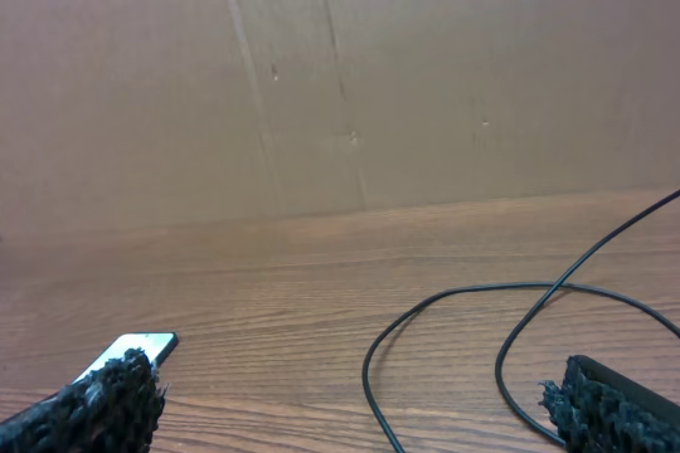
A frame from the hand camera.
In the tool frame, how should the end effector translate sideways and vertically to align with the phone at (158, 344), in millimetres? Move the gripper 217 mm to the left and 216 mm down.
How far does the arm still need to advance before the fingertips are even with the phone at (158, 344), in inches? Approx. 10.2 in.
